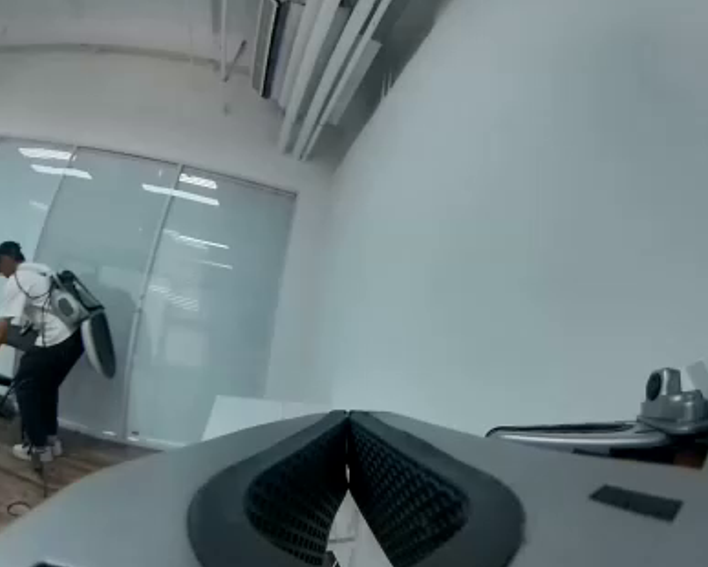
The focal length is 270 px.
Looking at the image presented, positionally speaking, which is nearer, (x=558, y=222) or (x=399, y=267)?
(x=558, y=222)

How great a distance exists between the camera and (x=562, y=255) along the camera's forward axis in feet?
1.62

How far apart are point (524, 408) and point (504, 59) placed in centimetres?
99.6

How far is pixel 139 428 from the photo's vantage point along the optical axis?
1.71 metres

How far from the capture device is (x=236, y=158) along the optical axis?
2.25 metres

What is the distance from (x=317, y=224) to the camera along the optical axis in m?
2.46

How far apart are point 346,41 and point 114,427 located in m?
3.17

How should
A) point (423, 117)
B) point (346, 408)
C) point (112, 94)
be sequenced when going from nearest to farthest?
point (423, 117), point (346, 408), point (112, 94)

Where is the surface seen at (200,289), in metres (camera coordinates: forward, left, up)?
(2.045, 1.236, -0.055)

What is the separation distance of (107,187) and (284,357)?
2134 millimetres

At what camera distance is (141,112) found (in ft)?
6.36

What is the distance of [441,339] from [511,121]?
662 mm

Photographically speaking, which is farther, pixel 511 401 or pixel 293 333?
pixel 293 333

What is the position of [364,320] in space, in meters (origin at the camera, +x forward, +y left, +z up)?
(1.322, -0.053, -0.182)

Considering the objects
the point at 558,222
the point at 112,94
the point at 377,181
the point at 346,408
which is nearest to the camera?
the point at 558,222

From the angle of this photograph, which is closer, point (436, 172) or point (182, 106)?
point (436, 172)

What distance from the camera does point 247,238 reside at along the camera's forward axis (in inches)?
88.10

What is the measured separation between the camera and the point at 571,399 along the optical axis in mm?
419

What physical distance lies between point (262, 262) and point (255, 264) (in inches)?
2.52

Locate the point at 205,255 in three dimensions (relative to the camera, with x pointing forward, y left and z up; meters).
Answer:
(2.089, 1.215, 0.231)

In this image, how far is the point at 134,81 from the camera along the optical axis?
191.6cm

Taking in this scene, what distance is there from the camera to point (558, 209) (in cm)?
50.9

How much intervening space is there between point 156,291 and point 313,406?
1578 millimetres
